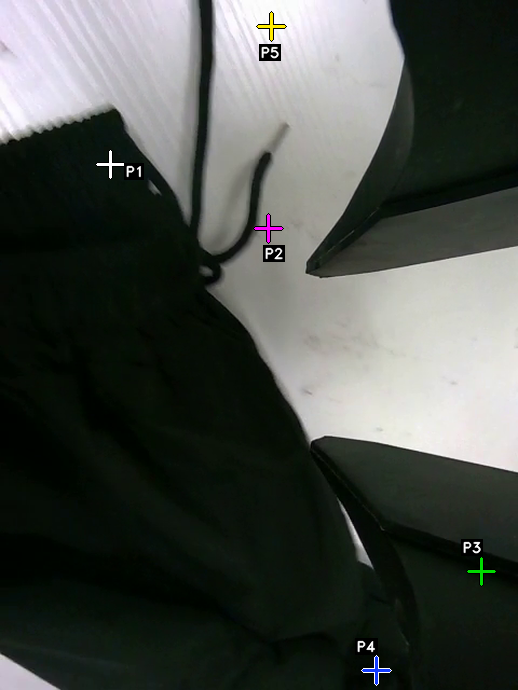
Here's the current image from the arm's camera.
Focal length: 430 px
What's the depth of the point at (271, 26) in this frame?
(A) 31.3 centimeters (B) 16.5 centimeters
(B)
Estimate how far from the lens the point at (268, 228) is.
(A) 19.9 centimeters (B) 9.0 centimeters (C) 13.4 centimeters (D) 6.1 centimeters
(A)
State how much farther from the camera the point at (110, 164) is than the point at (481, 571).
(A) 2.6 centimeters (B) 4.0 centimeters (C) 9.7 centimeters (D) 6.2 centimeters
(C)
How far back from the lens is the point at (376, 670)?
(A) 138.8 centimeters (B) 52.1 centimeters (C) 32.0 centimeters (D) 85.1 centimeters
(C)
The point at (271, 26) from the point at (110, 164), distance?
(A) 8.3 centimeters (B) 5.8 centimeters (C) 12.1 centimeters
(A)
